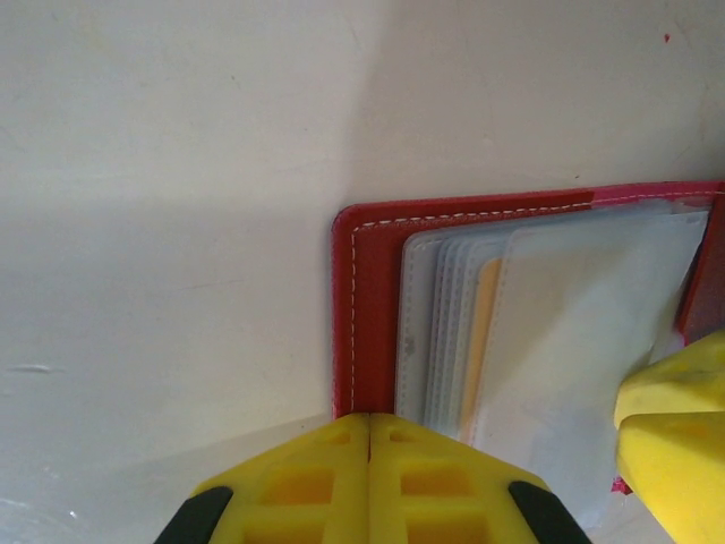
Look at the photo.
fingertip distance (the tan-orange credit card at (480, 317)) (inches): 1.3
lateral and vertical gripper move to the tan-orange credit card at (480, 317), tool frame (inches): right 0.9, then up 1.0
